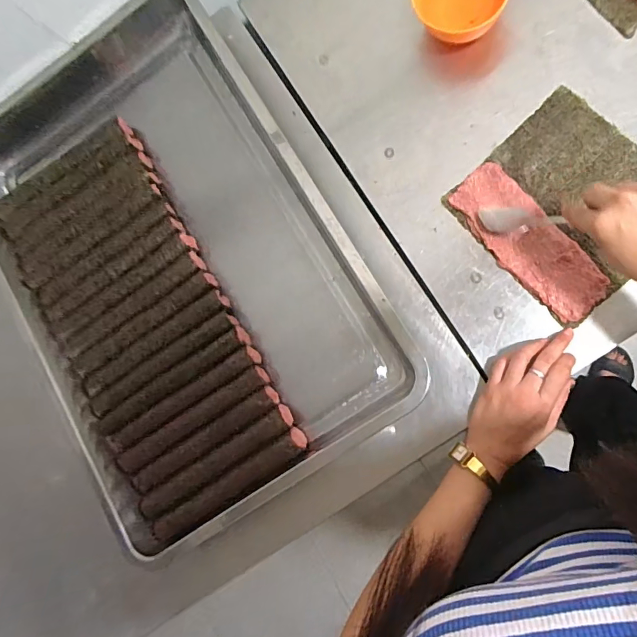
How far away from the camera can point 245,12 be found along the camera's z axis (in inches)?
23.27

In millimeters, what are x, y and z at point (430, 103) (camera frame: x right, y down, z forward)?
(134, -249, 512)

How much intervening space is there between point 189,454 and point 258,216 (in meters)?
0.290

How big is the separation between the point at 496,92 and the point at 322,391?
39.1 cm

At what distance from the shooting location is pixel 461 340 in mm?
468

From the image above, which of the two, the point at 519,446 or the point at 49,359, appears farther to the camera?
the point at 49,359

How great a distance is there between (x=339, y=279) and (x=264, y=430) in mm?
189

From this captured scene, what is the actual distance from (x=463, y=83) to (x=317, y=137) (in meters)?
0.180

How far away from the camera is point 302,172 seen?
502 millimetres

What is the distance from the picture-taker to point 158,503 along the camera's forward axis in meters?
0.562

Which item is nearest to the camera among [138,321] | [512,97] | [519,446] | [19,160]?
[519,446]

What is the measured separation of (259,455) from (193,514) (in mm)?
104

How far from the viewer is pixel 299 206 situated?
0.543m

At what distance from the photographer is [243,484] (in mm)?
525

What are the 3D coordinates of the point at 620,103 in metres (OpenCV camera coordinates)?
(0.322, -0.229, 0.433)

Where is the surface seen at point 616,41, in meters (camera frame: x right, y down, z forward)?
(0.321, -0.299, 0.440)

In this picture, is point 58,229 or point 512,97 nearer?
point 512,97

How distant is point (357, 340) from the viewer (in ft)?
1.673

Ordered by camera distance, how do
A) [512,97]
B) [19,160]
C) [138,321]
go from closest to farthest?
1. [512,97]
2. [138,321]
3. [19,160]

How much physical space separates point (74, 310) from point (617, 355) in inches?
45.67

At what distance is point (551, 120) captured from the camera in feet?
1.494

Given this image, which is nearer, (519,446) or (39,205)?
(519,446)

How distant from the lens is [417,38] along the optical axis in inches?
20.76
